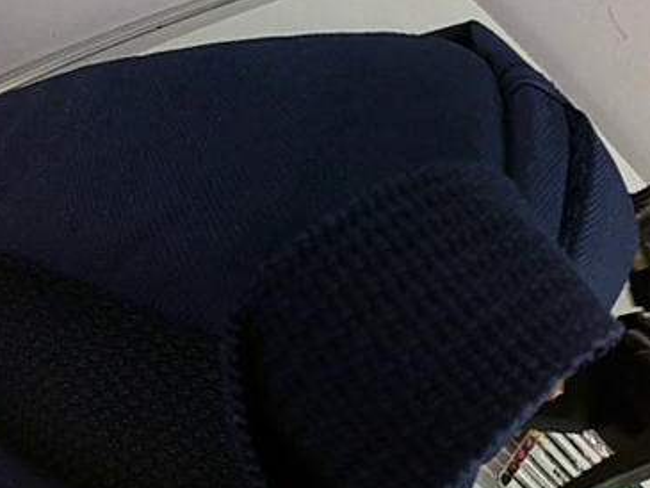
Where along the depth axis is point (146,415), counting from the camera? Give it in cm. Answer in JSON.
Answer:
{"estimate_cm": 10.3}
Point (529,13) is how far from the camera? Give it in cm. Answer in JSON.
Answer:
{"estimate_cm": 72.6}
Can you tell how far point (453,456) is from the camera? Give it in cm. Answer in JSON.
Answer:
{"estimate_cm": 6.5}
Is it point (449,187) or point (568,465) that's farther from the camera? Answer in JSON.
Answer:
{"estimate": "point (568,465)"}
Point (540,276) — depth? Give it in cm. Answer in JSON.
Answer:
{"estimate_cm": 7.1}
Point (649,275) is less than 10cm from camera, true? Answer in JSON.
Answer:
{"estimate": false}
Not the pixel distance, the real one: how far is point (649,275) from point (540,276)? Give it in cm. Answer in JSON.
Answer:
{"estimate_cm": 17.9}
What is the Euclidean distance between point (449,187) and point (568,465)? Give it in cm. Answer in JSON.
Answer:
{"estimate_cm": 46.7}
